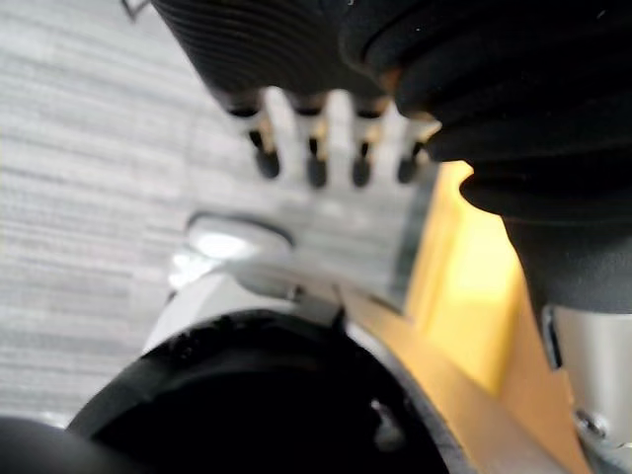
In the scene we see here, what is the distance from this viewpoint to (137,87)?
1.574 ft

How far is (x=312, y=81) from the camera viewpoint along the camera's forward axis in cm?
8.8

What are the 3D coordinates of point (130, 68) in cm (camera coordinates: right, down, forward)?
(-31.1, -28.5, 47.4)

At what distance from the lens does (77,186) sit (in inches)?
18.63

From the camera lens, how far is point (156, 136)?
49.5 centimetres

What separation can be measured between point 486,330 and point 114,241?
2.070 ft

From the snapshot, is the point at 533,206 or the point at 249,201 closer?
the point at 533,206

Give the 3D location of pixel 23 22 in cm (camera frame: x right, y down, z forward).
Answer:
(-45.2, -33.6, 42.6)

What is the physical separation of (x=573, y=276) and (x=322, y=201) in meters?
0.538

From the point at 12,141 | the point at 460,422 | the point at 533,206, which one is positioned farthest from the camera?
the point at 12,141

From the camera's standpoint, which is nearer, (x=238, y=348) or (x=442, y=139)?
(x=442, y=139)

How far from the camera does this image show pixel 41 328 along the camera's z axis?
0.481 meters

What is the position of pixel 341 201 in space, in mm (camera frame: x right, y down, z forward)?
(34, -90, 599)

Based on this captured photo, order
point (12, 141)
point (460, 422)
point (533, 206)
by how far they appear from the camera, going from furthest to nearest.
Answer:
point (12, 141)
point (460, 422)
point (533, 206)

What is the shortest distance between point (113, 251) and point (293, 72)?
54.3cm

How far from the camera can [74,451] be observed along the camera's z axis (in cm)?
6.2

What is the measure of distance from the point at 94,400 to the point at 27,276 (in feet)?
1.678

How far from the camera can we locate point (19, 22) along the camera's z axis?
424mm

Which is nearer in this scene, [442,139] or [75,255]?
[442,139]

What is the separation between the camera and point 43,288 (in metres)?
0.476

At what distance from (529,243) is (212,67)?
0.301ft

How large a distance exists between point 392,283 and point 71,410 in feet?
2.093

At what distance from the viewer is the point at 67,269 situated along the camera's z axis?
0.482 m
